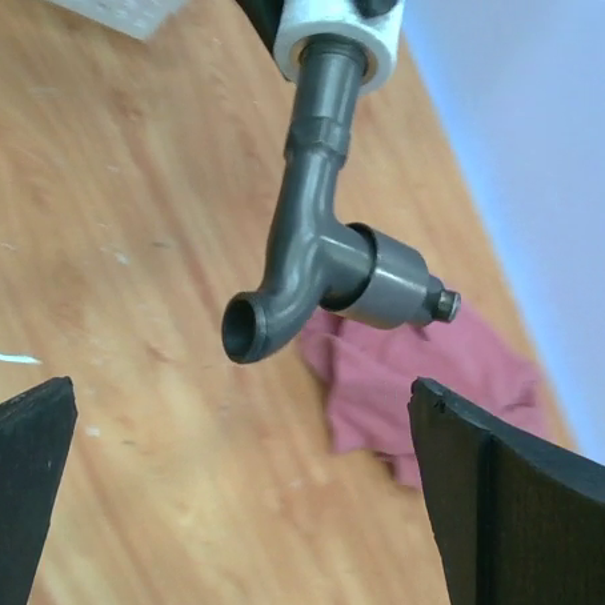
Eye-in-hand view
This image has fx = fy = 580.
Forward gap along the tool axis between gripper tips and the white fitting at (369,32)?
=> approx. 8.5 centimeters
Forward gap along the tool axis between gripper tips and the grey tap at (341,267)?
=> approx. 3.6 centimeters
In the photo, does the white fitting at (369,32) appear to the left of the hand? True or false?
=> false
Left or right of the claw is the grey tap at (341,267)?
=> right
